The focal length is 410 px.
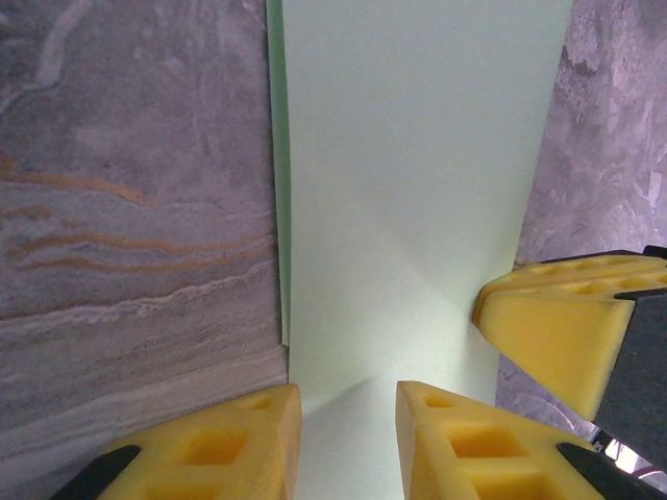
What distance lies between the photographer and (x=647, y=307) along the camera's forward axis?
105 millimetres

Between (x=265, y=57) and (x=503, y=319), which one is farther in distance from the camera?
(x=503, y=319)

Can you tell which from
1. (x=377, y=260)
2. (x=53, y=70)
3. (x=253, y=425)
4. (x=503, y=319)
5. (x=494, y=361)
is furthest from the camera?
(x=494, y=361)

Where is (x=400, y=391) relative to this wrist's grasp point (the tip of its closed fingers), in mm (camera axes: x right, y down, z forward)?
(12, -5, -7)

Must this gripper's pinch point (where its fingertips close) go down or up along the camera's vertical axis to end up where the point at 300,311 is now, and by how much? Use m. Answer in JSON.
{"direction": "up", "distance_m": 0.022}

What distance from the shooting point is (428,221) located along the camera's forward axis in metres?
0.11

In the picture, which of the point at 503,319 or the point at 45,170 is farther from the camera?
the point at 503,319

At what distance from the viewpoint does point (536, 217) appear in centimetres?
15.1

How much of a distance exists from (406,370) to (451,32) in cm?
9.0

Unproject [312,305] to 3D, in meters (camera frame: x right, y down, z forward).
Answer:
(-0.006, 0.012, 0.088)

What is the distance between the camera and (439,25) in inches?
3.57

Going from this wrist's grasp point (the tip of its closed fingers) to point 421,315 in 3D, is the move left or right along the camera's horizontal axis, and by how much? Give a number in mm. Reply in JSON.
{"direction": "right", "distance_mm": 22}

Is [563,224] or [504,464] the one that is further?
[563,224]

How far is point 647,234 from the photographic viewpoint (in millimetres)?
271

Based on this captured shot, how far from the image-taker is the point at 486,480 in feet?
0.19

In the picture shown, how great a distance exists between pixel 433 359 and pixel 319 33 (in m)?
0.10

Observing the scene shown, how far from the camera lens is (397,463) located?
0.13 metres

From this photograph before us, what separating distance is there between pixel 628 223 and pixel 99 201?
270mm

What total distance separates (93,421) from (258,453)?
2.7 cm

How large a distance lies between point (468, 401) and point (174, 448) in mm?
53

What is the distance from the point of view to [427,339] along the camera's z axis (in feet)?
0.41

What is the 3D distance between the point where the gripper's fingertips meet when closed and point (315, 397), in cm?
0.8

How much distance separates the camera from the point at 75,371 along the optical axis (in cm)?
6.1

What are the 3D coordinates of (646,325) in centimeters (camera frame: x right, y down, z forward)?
(8.0, 2.0, 10.5)

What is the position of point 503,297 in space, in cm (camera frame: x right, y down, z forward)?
(5.1, 1.5, 12.7)

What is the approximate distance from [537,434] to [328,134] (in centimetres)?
6.4

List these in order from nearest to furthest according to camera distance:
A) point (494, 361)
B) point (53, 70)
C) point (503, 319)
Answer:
1. point (53, 70)
2. point (503, 319)
3. point (494, 361)
